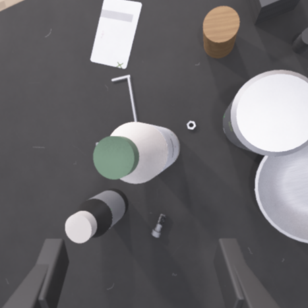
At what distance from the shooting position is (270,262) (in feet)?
1.054

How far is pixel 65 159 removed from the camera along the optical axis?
14.59 inches

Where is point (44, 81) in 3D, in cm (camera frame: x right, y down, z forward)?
(-16.2, -10.6, 36.9)

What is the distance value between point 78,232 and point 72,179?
0.415ft

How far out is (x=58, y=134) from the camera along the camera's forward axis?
37.0 centimetres

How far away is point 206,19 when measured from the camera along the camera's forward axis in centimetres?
26.6

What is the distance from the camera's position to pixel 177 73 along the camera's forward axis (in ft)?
1.081

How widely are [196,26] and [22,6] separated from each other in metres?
0.259

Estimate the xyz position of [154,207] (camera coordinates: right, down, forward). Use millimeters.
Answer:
(0, 73, 347)

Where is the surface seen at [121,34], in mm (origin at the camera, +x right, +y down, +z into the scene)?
(-44, -161, 340)

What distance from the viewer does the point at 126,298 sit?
364 millimetres

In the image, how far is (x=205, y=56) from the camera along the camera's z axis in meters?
0.321

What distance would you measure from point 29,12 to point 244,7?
0.981 feet

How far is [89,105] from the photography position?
35.7 cm

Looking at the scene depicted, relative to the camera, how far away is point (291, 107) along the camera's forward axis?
0.194 metres
